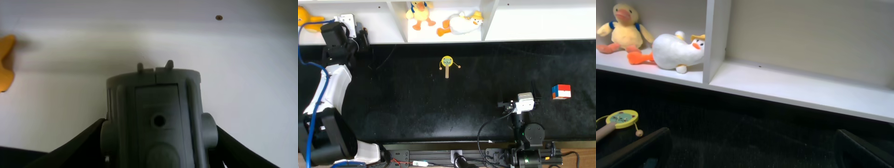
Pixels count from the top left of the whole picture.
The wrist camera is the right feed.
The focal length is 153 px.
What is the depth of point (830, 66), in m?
0.493
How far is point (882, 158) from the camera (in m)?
0.060
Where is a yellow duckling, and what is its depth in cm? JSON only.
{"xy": [619, 25], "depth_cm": 37.3}
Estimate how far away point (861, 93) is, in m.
0.413
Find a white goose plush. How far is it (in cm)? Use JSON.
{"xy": [678, 51], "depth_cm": 31.2}
